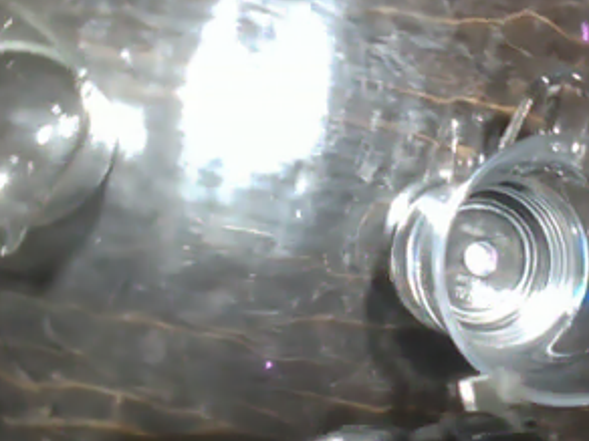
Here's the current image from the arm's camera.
<question>Can you tell how far the spot at pixel x=91, y=37 is from the camera?</question>
<answer>about 41.1cm</answer>
<question>For this image, determine the depth of the tumbler @ x=555, y=266.</question>
<answer>about 39.3cm</answer>
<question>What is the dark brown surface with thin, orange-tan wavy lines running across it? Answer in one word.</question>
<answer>Table</answer>
<question>How far does the camera sit from the spot at pixel x=103, y=27?</question>
<answer>about 41.2cm</answer>
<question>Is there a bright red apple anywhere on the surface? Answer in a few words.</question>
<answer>No, there isn't</answer>
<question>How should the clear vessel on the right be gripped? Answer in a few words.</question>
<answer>Gently, as it may break</answer>
